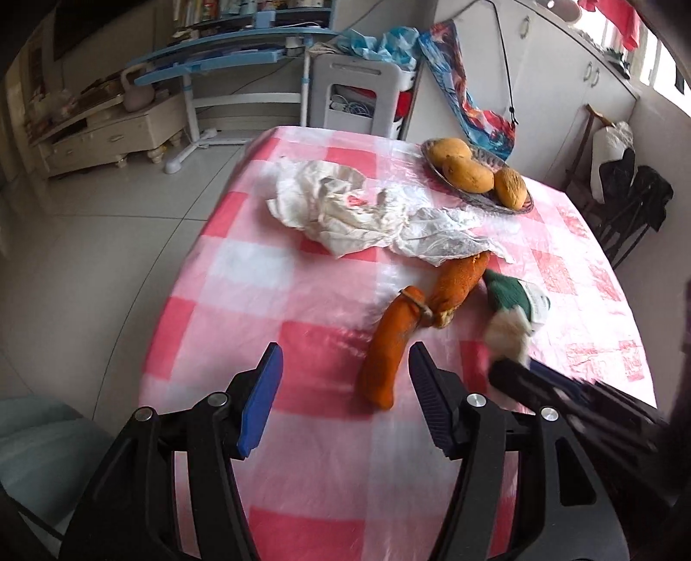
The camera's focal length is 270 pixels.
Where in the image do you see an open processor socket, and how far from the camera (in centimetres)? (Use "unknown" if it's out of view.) unknown
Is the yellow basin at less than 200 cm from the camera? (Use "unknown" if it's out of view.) unknown
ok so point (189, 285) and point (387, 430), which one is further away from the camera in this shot Point (189, 285), I'd say.
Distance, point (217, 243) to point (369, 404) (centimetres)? Around 14.9 cm, point to point.
